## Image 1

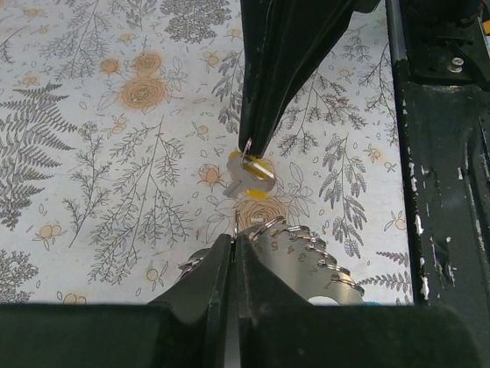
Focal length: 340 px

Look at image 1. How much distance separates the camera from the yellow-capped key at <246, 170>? 0.158m
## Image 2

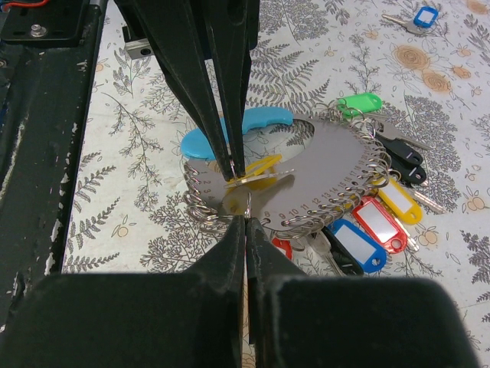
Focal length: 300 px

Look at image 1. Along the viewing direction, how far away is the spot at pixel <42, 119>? 0.315m
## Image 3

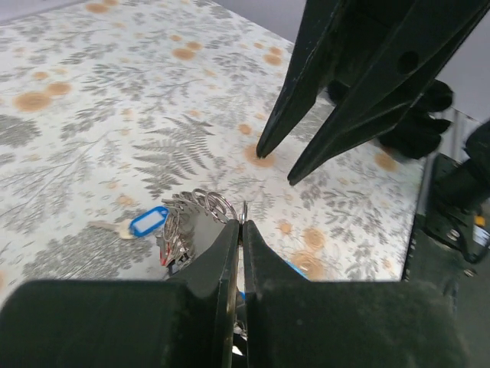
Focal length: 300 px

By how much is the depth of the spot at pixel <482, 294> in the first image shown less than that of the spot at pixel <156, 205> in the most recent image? 0.119m
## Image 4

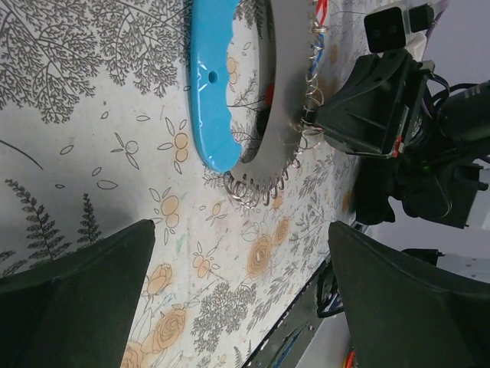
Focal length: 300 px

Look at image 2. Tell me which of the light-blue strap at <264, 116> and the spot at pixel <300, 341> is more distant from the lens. the light-blue strap at <264, 116>
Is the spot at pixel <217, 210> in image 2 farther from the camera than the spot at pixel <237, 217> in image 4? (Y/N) N
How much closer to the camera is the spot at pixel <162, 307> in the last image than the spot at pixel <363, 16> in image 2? 0.181m
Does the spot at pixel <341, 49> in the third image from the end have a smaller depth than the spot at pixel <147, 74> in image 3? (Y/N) Y
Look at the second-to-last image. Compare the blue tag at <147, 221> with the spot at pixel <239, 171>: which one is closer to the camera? the blue tag at <147, 221>
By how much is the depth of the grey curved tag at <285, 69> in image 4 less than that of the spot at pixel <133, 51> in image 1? 0.130m
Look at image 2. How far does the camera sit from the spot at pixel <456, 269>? 0.219m
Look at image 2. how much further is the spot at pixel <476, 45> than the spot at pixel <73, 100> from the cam 0.084m
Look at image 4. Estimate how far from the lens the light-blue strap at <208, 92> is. 0.167m
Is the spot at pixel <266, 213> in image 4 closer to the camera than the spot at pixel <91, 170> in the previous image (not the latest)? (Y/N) Y
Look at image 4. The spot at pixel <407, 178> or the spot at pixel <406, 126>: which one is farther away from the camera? the spot at pixel <407, 178>
